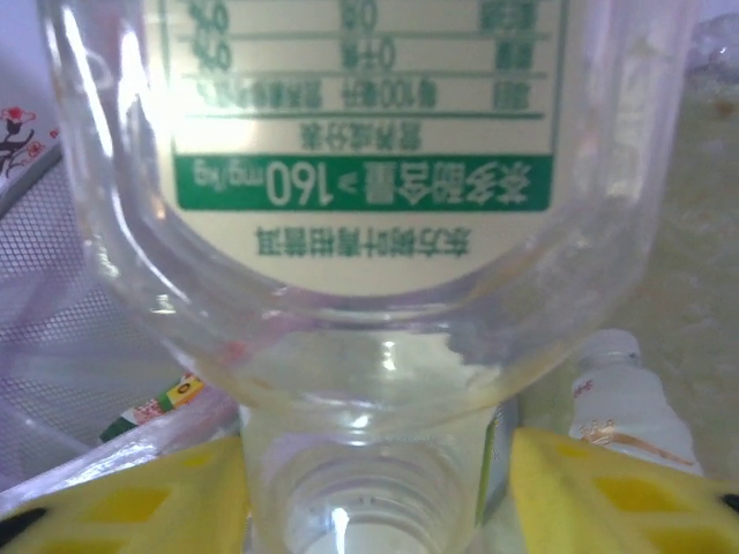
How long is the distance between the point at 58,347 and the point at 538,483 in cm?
24.3

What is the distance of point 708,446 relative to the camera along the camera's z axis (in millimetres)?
286

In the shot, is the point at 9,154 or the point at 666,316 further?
the point at 9,154

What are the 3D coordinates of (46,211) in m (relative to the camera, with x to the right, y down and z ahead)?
(-0.179, -0.036, 0.244)

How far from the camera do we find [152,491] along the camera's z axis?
0.232ft

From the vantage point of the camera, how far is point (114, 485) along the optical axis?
0.234 ft

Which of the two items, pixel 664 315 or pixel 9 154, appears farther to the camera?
pixel 9 154

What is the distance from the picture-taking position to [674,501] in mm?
64

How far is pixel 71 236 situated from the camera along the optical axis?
25.1cm

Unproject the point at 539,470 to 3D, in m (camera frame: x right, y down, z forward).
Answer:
(0.029, 0.033, 0.077)

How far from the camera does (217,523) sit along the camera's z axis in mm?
76

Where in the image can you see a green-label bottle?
(357, 186)

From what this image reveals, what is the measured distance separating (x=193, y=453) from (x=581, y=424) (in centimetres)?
25.4

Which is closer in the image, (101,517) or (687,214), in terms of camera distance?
(101,517)

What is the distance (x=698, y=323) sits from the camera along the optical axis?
0.330 meters

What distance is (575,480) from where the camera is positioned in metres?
0.068

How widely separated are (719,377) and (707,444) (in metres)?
0.048

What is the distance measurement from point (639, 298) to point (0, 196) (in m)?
0.428
